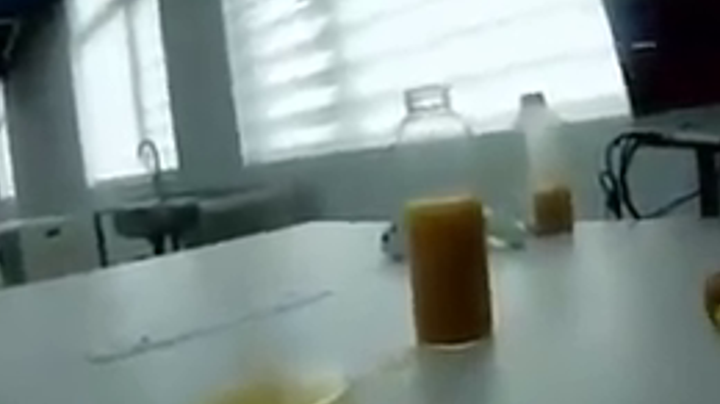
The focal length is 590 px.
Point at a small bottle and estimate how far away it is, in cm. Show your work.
Position in the image: (436, 142)
Edge pixels: (402, 220), (482, 213)
Size in pixels = sqrt((482 - 402)^2 + (220 - 213)^2) = 80 px
Physical size: about 6.4 cm
Distance = focal length * physical size / size in pixels = 590 * 6.4 / 80 = 47.2 cm
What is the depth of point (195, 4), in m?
2.590
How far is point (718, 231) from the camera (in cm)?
62.3
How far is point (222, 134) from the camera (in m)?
2.504
